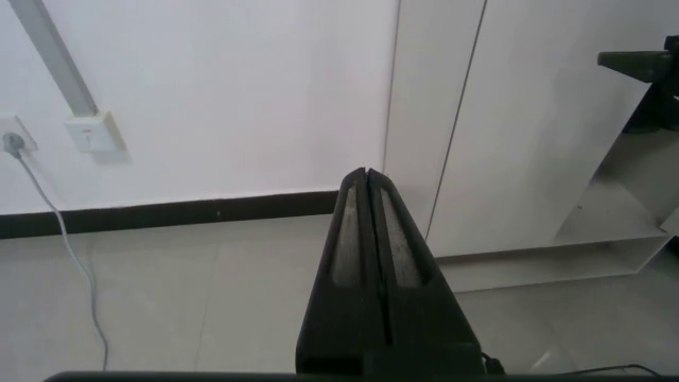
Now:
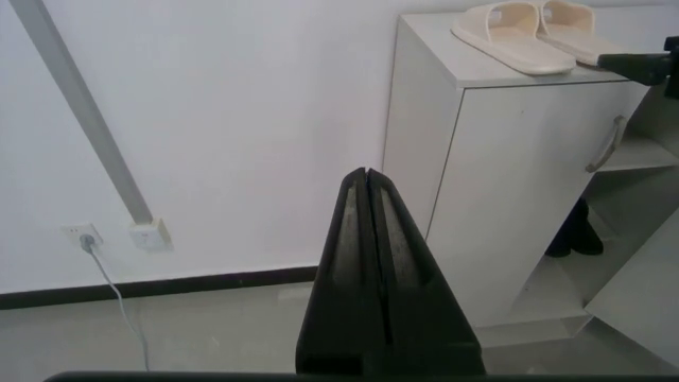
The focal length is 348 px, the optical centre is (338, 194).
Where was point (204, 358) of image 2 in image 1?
[169, 301]
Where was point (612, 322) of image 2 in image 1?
out of view
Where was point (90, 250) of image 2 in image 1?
[19, 156]
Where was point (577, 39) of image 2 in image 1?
out of view
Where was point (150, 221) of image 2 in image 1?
[94, 112]
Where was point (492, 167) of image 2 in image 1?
out of view
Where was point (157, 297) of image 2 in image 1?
[116, 234]
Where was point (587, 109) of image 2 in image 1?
out of view
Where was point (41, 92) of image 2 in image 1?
out of view
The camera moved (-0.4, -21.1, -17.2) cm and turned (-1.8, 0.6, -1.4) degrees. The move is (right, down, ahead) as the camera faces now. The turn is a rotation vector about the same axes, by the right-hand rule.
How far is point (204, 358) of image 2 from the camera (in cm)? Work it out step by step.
Match in image 1: (169, 301)
Lens distortion: small
Without the rotation = (169, 301) rotated by (1.8, -0.6, 1.4) degrees = (164, 285)
Shift in y = 285 - 358 = -73 px
Pixels from centre = 285 - 194 = 91 px
Depth = (focal length * move down - pixels from centre * move ahead) / shift = (348 * (-21.1) - 91 * (-17.2)) / (-73) = (-7342.8 - (-1565.2)) / (-73) = -5777.6 / (-73) = 79.1 cm
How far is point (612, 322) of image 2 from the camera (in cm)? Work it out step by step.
Match in image 1: out of view, so can't triangulate
Depth ≈ 73.6 cm
